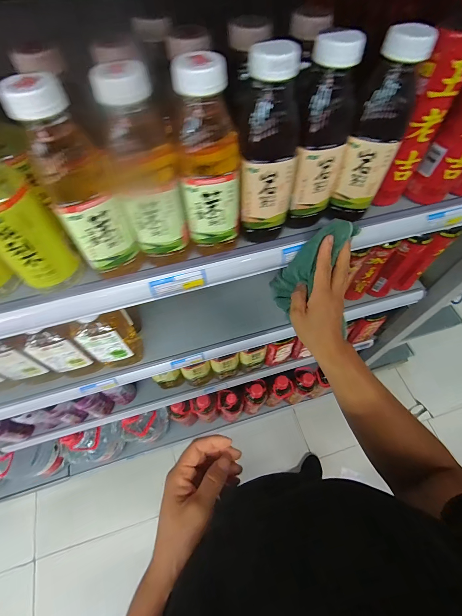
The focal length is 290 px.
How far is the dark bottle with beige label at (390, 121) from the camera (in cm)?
33.3
